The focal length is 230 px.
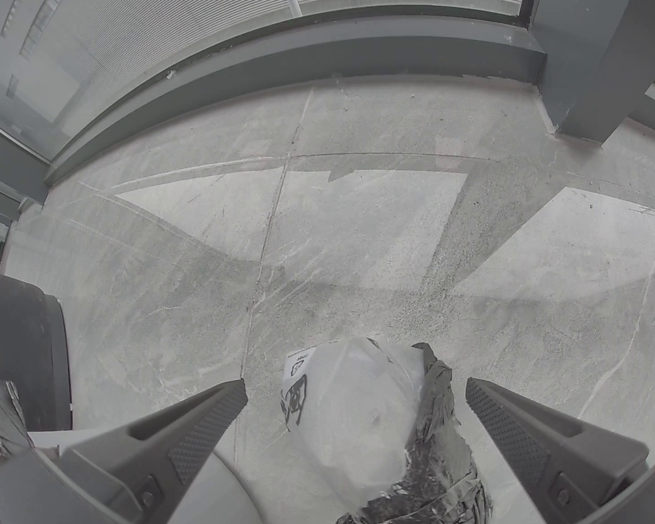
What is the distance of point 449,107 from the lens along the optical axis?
0.611 feet

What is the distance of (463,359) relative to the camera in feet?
0.432

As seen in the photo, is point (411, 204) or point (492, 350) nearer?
point (492, 350)

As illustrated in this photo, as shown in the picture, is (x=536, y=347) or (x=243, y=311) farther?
(x=243, y=311)

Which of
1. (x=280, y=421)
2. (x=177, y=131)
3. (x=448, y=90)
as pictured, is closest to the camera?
(x=280, y=421)

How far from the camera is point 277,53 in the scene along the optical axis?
0.708 feet

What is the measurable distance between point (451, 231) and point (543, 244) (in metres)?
0.075

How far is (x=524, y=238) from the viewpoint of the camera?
13.9 centimetres

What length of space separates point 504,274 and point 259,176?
22.6 cm

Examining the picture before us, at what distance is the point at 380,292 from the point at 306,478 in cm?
15.0

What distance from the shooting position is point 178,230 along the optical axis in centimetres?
23.4

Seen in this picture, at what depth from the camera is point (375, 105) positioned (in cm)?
20.8

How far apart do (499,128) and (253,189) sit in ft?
0.789

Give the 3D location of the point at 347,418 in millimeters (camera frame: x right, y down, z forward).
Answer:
(6, 57, 75)

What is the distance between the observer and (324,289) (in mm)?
171

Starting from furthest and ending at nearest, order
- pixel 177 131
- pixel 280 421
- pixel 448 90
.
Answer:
pixel 177 131, pixel 448 90, pixel 280 421

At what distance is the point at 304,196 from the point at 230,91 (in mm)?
225

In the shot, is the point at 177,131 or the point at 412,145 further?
the point at 177,131

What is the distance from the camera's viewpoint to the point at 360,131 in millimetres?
203

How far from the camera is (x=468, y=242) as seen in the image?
0.151 m

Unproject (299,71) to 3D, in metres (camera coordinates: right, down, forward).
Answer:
(-0.038, -0.226, 0.236)

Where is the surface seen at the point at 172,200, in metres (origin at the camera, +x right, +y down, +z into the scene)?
(-0.186, -0.073, 0.252)

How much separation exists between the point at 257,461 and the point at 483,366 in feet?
0.600
